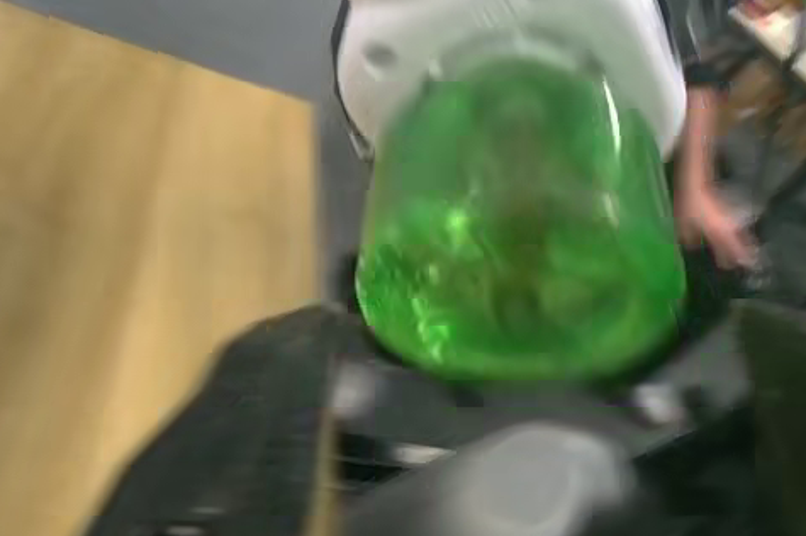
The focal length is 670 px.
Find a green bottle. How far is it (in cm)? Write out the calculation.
Position in the image: (520, 258)
Edges: (520, 33), (520, 379)
Size in the image = 379 - 33 = 346 px
Actual size ≈ 5.1 cm
Distance from the camera = focal length * actual size / size in the image = 670 * 5.1 / 346 = 9.9 cm
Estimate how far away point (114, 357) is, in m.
0.321
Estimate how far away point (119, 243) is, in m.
0.368
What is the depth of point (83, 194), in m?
0.380
